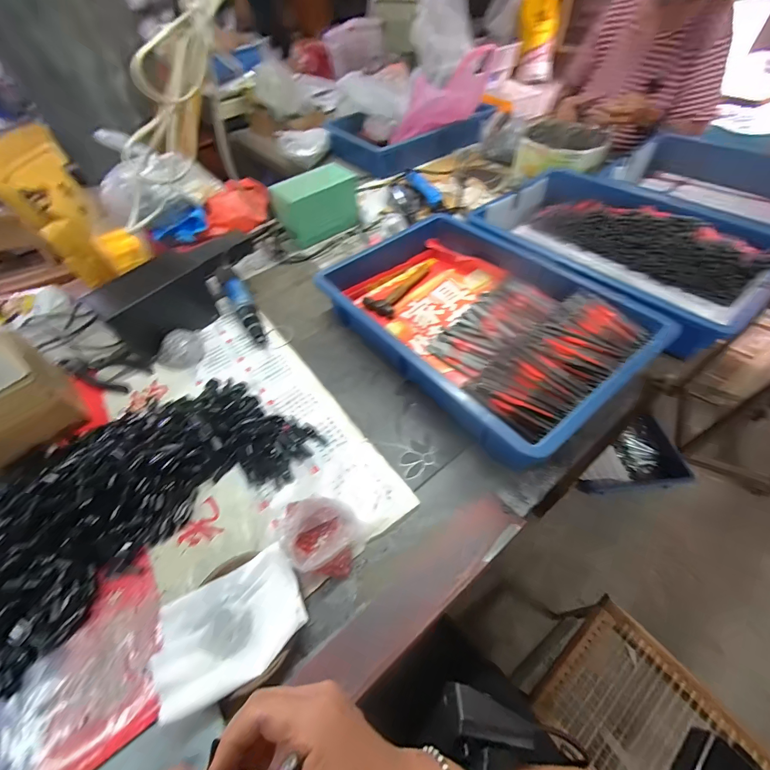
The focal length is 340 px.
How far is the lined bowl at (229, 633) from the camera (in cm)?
32.3
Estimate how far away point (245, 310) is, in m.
0.573
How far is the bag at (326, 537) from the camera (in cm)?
36.5
